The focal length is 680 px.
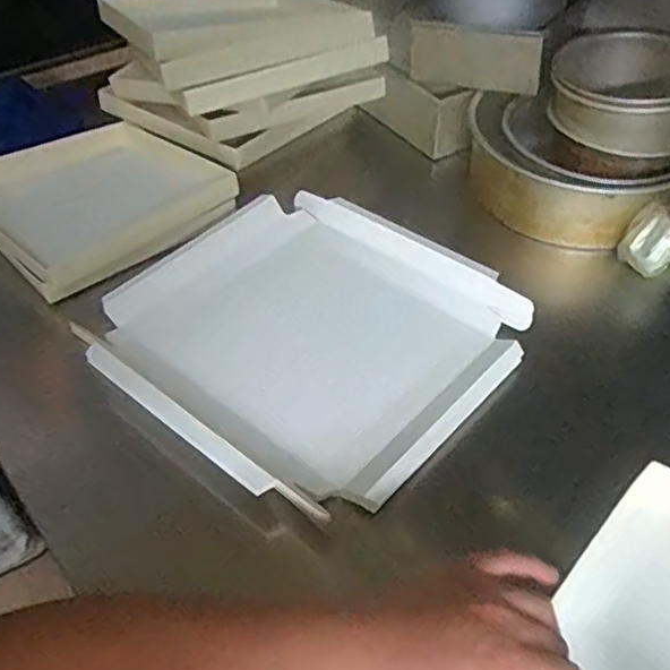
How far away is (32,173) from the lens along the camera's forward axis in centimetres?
81.9

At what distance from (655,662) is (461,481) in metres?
0.298

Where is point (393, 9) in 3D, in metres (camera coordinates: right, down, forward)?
(0.082, -0.442, 0.970)

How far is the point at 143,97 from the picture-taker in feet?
2.856

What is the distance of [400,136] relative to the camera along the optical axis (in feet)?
2.872

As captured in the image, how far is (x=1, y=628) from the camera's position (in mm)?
403

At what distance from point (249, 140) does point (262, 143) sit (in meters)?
0.017

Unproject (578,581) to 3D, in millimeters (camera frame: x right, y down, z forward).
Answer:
(171, 172, 457)

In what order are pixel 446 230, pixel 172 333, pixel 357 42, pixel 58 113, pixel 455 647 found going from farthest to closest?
1. pixel 58 113
2. pixel 446 230
3. pixel 357 42
4. pixel 172 333
5. pixel 455 647

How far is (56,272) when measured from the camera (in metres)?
0.649

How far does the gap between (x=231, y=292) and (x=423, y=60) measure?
377 millimetres

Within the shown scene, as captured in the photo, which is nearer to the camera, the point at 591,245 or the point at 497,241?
the point at 591,245

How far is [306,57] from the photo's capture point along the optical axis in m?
0.708

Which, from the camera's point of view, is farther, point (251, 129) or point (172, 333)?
point (251, 129)

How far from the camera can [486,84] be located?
0.799m

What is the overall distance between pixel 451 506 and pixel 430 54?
51.6 cm

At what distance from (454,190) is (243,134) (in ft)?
0.856

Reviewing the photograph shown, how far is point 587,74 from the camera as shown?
30.22 inches

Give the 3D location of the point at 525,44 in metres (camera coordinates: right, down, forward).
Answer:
(0.206, -0.309, 0.751)

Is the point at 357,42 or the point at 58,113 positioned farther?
the point at 58,113

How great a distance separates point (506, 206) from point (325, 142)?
0.889 ft

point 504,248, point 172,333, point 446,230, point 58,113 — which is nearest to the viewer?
point 172,333

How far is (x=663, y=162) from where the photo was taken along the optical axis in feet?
2.411
